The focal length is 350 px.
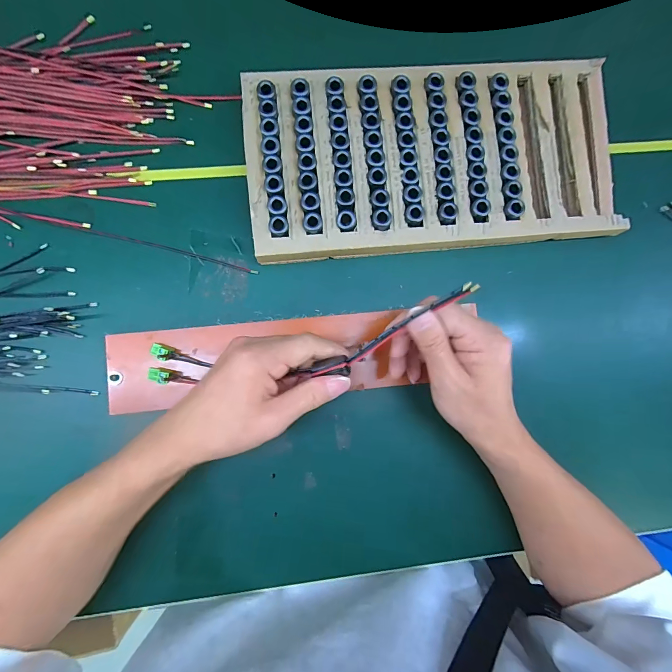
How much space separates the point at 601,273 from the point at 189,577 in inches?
20.17

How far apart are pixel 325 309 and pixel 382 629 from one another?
0.254 meters

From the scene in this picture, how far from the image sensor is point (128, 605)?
0.300 m

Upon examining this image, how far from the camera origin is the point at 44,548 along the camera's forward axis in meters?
0.242

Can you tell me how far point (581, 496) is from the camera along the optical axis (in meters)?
0.288

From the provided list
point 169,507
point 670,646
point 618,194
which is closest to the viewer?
point 670,646

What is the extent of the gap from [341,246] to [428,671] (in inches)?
12.42

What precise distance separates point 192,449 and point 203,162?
26.9 cm

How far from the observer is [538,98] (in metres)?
0.347

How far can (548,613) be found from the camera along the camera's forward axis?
1.090 feet

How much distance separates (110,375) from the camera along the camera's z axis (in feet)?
1.020

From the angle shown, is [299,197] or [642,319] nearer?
[299,197]

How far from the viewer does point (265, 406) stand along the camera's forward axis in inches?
9.98

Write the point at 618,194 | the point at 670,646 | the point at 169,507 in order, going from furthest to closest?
the point at 618,194 → the point at 169,507 → the point at 670,646

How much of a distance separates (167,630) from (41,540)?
0.371 feet

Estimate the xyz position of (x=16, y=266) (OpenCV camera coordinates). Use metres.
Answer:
(-0.290, -0.063, 0.318)

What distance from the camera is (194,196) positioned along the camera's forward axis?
13.31 inches

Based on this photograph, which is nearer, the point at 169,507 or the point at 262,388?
the point at 262,388

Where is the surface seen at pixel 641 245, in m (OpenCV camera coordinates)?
(0.325, -0.096, 0.371)

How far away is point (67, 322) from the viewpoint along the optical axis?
1.045ft

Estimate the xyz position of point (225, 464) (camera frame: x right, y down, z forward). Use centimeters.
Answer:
(-10.1, 11.7, 32.1)

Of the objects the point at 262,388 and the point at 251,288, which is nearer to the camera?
the point at 262,388

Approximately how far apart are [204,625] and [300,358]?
0.225m
